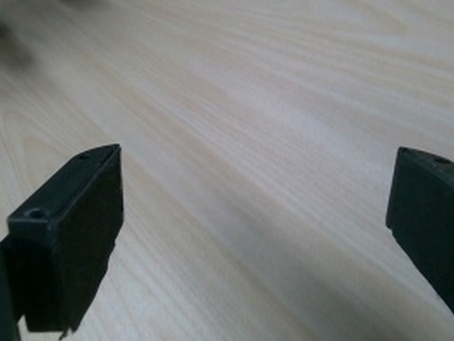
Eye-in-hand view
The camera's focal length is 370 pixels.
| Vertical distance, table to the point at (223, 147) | 0.0 cm |
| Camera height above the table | 14.0 cm |
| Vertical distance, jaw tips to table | 4.6 cm |
